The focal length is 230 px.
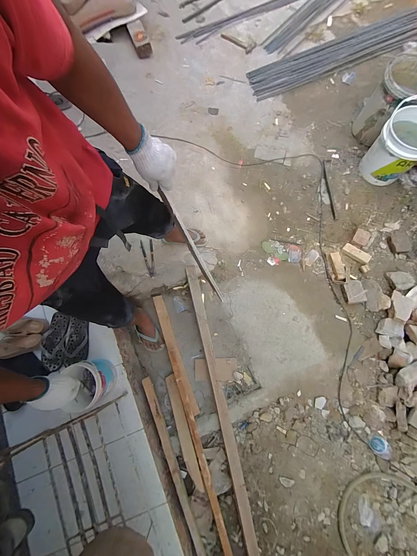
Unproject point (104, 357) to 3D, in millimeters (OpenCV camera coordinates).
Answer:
(-503, 383, 1135)

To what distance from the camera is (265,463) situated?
122.7 cm

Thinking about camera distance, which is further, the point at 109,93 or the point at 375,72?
the point at 375,72

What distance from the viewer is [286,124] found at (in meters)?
1.81

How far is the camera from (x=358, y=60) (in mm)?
1923

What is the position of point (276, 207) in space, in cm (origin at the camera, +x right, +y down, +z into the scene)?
(47.1, -48.9, 163.2)

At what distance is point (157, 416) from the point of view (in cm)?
113.0

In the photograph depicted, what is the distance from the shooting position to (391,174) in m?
1.54

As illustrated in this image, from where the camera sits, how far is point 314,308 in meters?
1.40

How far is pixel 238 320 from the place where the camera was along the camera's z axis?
1.39 metres

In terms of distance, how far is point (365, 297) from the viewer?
1398 millimetres

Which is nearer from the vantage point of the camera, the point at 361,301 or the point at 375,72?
the point at 361,301

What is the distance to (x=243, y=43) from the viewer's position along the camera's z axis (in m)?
1.99

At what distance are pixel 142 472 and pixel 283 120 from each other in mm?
2392

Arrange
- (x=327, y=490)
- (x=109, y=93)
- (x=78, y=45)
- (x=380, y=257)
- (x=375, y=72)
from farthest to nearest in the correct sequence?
1. (x=375, y=72)
2. (x=380, y=257)
3. (x=327, y=490)
4. (x=109, y=93)
5. (x=78, y=45)

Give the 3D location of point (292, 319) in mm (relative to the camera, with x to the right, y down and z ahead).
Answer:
(495, 244, 1382)

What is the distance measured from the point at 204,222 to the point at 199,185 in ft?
1.00

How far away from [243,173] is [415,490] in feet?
6.76

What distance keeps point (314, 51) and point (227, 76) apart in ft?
2.53

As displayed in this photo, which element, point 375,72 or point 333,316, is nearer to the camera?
point 333,316

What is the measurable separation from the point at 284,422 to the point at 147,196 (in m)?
1.30

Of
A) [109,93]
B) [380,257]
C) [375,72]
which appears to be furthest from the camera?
[375,72]

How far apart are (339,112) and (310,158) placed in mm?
483
